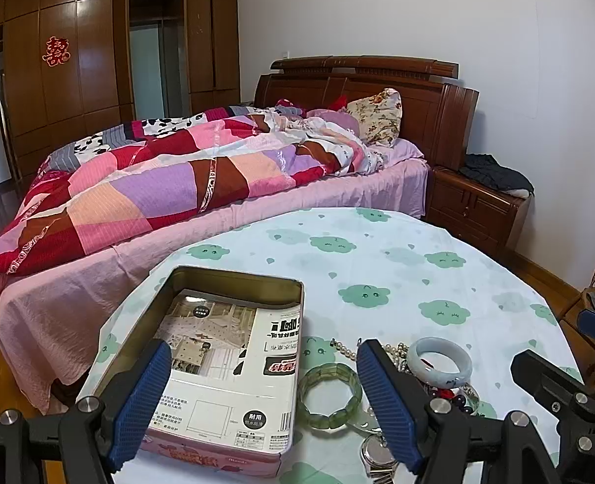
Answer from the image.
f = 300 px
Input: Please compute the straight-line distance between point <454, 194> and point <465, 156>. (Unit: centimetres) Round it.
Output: 27
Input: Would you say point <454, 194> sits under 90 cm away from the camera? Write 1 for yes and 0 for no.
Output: 0
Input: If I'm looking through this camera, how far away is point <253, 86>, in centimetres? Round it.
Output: 315
